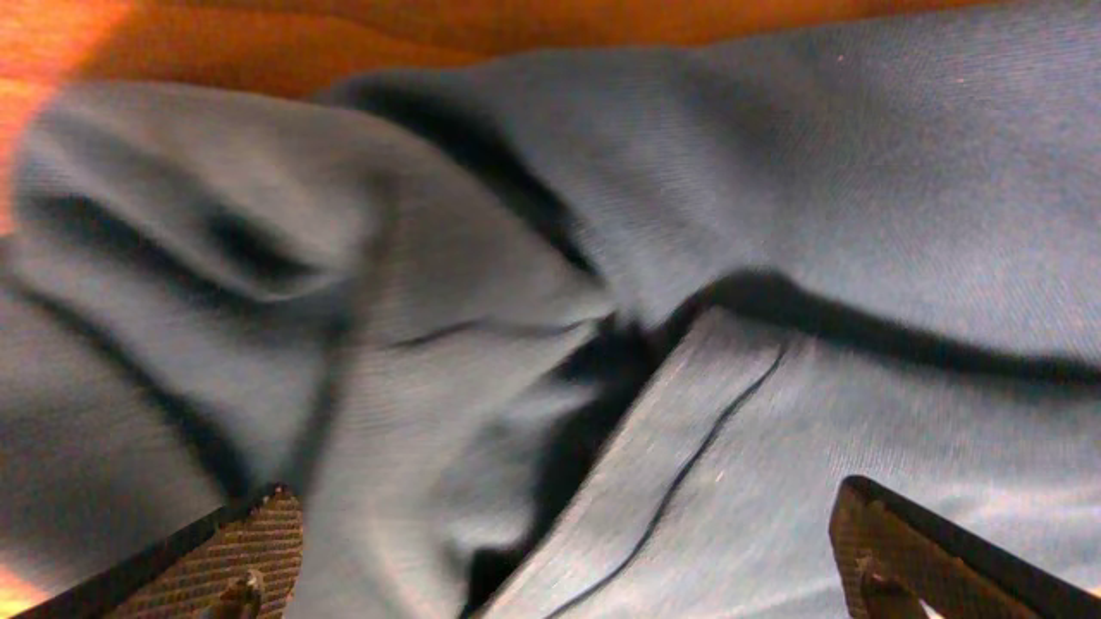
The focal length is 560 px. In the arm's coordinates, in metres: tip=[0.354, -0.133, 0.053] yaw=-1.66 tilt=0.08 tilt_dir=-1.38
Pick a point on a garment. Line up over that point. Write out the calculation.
Garment: pixel (553, 300)
Spot straight below the gripper: (535, 342)
Error right in the image ≈ 0.005 m
Error up in the image ≈ 0.011 m
Image right, in the arm's axes = (cos(yaw), sin(yaw)) = (cos(-1.66), sin(-1.66)) = (-0.089, -0.996)
Image up, in the arm's axes = (-sin(yaw), cos(yaw)) = (0.996, -0.089)
Move = error right * image right + error up * image up = 0.005 * (-0.089, -0.996) + 0.011 * (0.996, -0.089) = (0.011, -0.006) m
New position = tip + move = (0.354, -0.133) + (0.011, -0.006) = (0.365, -0.139) m
Length of the move = sqrt(0.011^2 + (-0.006)^2) = 0.013 m
Already lined up (within 0.02 m)? 0.013 < 0.02, so yes
